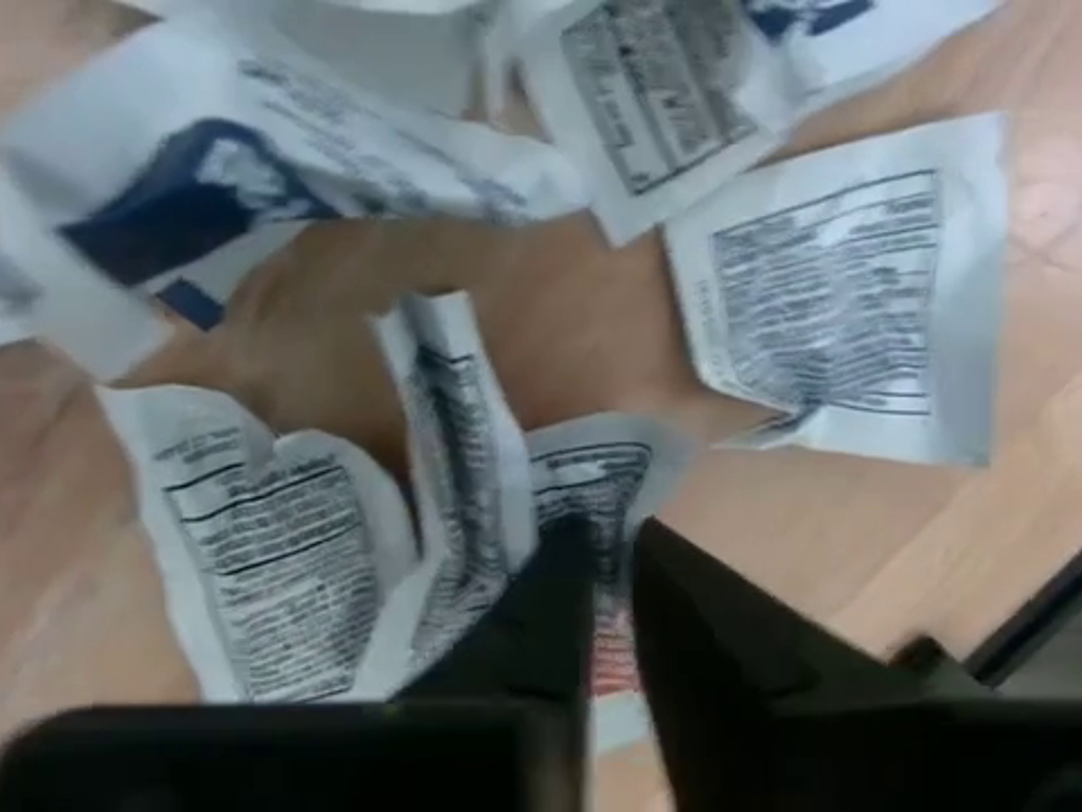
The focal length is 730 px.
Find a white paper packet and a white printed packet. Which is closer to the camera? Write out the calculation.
White paper packet: at (201, 145), depth ≈ 5.5 cm
White printed packet: at (837, 260), depth ≈ 9.3 cm
Comparison: 5.5 < 9.3
Closer to the camera: white paper packet
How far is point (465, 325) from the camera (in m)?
0.084
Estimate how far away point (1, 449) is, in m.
0.077
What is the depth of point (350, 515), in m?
0.090
